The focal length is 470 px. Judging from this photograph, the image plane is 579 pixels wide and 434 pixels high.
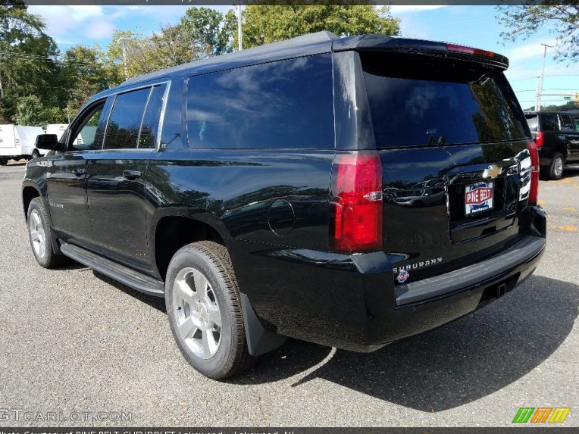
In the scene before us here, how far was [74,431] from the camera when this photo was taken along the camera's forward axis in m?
2.45

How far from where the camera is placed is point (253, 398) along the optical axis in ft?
8.91

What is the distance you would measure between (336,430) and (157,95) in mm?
2538

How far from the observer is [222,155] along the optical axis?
107 inches

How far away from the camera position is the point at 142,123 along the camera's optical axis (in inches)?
139

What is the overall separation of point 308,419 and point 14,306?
10.0ft

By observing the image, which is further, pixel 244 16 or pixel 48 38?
pixel 48 38

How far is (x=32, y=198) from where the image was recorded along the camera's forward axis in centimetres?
546

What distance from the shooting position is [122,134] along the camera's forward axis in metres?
3.76

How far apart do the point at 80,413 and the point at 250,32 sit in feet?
105

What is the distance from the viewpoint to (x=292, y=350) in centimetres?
329

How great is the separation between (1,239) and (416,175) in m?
6.72

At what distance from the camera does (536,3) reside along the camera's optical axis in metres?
19.1

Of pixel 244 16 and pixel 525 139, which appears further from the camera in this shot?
pixel 244 16

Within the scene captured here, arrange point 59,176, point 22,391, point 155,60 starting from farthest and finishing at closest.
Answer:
point 155,60 → point 59,176 → point 22,391

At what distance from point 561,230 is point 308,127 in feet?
19.6

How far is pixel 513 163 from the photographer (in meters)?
2.90

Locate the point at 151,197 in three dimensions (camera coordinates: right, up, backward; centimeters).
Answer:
(-93, 13, -317)

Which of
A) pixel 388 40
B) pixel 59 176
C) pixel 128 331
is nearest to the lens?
pixel 388 40

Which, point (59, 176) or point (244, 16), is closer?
point (59, 176)

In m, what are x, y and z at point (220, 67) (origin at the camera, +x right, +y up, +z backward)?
(-0.43, 0.94, -2.94)

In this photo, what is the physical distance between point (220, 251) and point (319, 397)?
1.03 meters

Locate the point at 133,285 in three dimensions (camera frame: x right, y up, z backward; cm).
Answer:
(-114, -51, -345)
